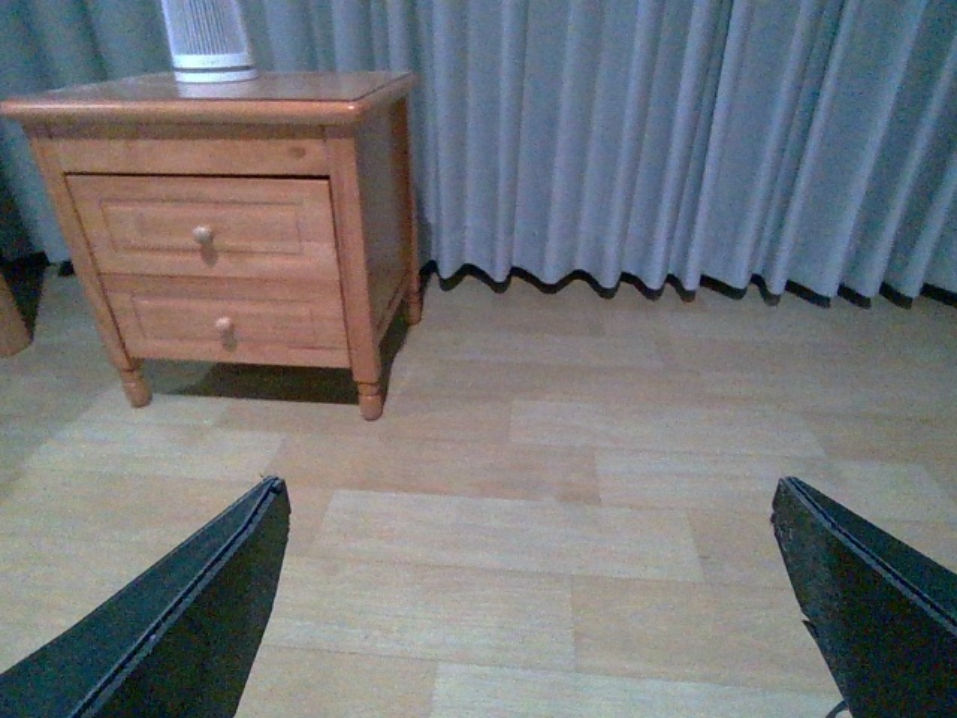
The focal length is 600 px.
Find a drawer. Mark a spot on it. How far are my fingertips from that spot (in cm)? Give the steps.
Where the fingertips would meet: at (525, 499), depth ≈ 10.0 cm
Drawer: at (147, 225), depth ≈ 81.9 cm
Ahead = object depth - fingertip depth = 81.9 - 10.0 = 71.9 cm
Right of the fingertips ≈ -46.7 cm
Down from the fingertips ≈ -21.8 cm
Distance = √(ahead² + right² + down²) = √(71.9² + (-46.7)² + (-21.8)²) = 88.5 cm
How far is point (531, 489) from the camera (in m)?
0.875
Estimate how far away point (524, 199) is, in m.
1.223
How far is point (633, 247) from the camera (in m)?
1.250
